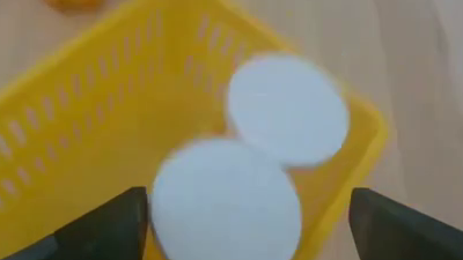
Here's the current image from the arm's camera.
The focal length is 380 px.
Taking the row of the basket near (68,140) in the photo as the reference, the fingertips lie below it.
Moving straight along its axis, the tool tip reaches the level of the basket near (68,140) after 58 mm.
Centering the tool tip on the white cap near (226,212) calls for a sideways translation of 7 mm left.
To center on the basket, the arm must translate left.
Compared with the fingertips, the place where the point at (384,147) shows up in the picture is higher.
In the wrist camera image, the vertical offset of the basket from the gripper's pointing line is 4 mm up.
